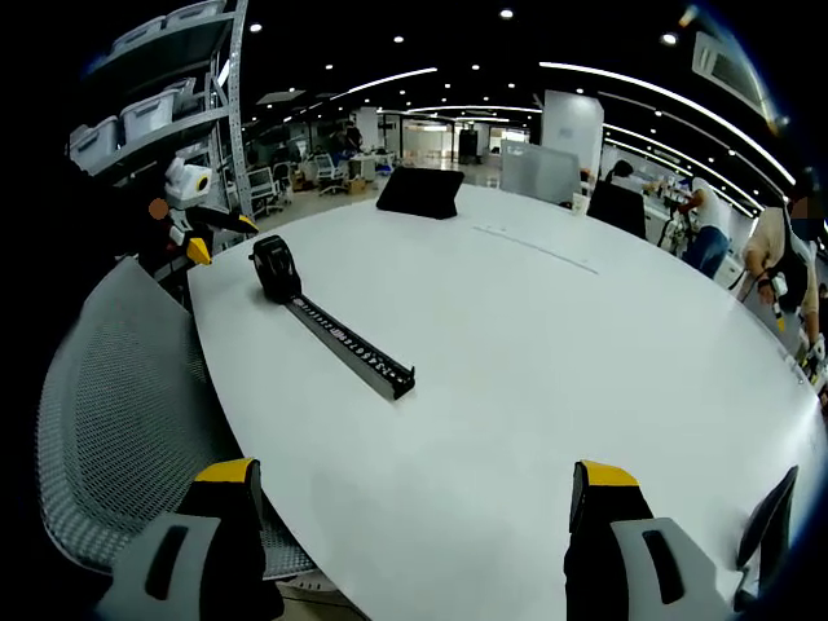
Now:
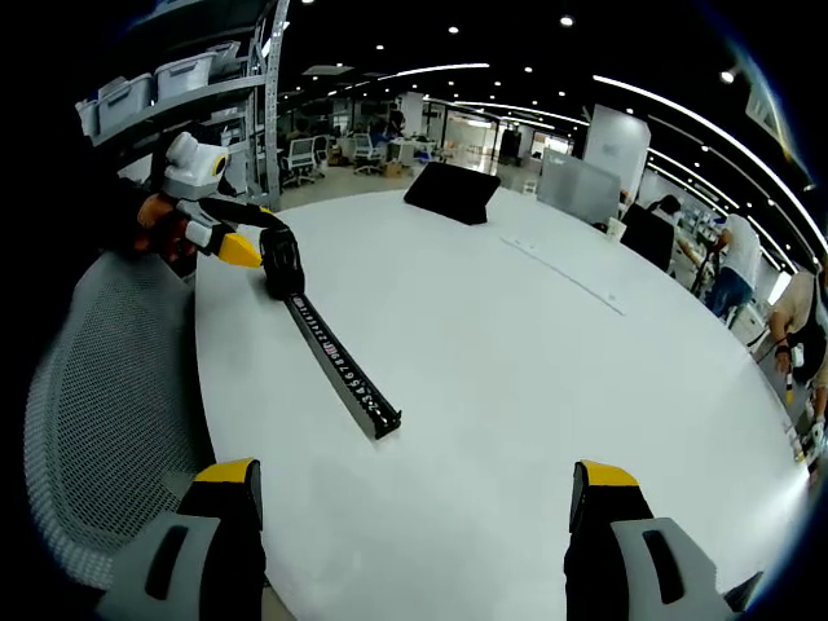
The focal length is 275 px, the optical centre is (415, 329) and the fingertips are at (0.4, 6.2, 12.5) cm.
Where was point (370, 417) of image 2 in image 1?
[386, 379]
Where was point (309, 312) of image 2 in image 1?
[311, 308]
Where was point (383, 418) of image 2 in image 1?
[398, 379]
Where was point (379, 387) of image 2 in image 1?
[389, 355]
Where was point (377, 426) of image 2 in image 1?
[394, 386]
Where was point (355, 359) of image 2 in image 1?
[362, 336]
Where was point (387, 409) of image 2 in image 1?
[400, 370]
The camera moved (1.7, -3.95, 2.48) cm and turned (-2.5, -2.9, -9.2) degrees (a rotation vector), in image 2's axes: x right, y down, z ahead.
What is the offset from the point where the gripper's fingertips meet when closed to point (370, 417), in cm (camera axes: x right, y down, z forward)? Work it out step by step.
In image 1: (386, 379)
Lens distortion: small
With the camera's turn undone = (386, 379) rotated by (2.5, 2.9, 9.2) degrees = (394, 362)
Disparity in y = 362 − 417 = -55 px
Pixels from centre = 362 − 329 = 33 px
Depth = (focal length × move down − pixels from centre × move ahead) / disparity = (275 × (-3.95) − 33 × 2.48) / (-55) = (-1086.25 − 81.84) / (-55) = -1168.09 / (-55) = 21.2 cm
Right of the camera ≈ -3.6 cm
Down from the camera ≈ 7.1 cm
Offset = (right, down, depth) − fingertips = (-3.6, 7.1, 21.2) − (0.4, 6.2, 12.5) = (-4.0, 0.9, 8.7) cm
Between the fingers? no
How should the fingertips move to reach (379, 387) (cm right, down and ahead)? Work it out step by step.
In image 1: (389, 355)
Lens distortion: small
With the camera's turn undone = (389, 355) rotated by (2.5, 2.9, 9.2) degrees = (400, 340)
Disparity in y = 340 − 387 = -47 px
Pixels from centre = 340 − 329 = 11 px
Depth = (focal length × move down − pixels from centre × move ahead) / disparity = (275 × (-3.95) − 11 × 2.48) / (-47) = (-1086.25 − 27.28) / (-47) = -1113.53 / (-47) = 23.7 cm
Right of the camera = (x − centre x) × depth / focal length = (379 − 415) × 23.7 / 275 = -3.1 cm
Down from the camera = (y − centre y) × depth / focal length = (387 − 329) × 23.7 / 275 = 5.0 cm
Offset = (right, down, depth) − fingertips = (-3.1, 5.0, 23.7) − (0.4, 6.2, 12.5) = (-3.5, -1.2, 11.2) cm
Between the fingers? no
